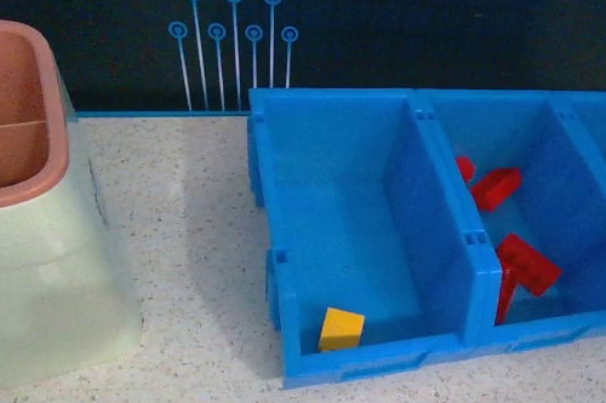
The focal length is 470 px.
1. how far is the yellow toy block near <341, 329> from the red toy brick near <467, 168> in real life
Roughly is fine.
24 cm.
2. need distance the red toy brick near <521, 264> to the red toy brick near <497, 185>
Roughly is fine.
10 cm.
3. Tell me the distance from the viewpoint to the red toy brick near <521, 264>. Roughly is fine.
46 cm.
